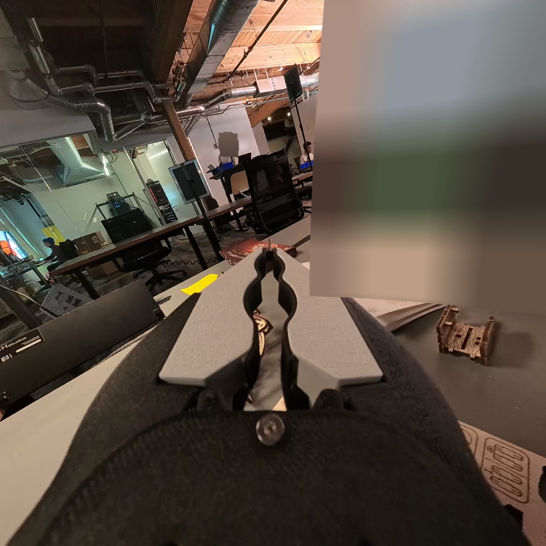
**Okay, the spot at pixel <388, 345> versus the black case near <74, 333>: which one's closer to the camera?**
The spot at pixel <388, 345>.

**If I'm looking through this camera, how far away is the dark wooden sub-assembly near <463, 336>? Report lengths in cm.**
About 17.4 centimeters.

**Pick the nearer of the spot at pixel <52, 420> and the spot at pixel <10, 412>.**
The spot at pixel <52, 420>.

